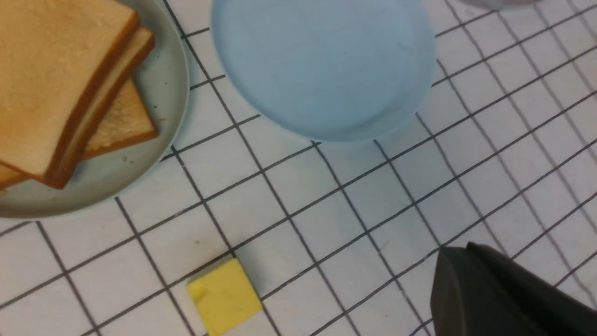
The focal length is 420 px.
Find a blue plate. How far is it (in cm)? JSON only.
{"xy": [322, 65], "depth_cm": 34.8}
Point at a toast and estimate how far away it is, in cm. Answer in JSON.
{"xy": [51, 79], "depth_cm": 23.9}
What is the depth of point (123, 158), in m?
0.29
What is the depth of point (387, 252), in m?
0.32
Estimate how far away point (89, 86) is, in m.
0.25
